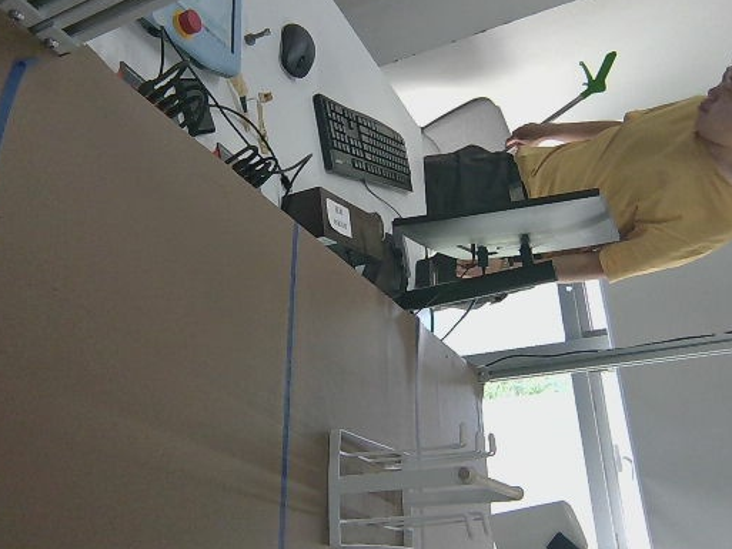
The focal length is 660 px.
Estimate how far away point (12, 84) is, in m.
0.482
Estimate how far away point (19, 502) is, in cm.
42.4
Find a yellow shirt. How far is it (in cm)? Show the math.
Position in the image: (678, 211)
Edge pixels: (617, 127), (663, 267)
Span in pixels = √((663 - 617)² + (267 - 127)²) = 147 px
Actual span ≈ 37.4 cm
Distance from the camera = focal length · actual span / span in pixels = 660 · 37.4 / 147 = 167.9 cm
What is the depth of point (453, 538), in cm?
112.4
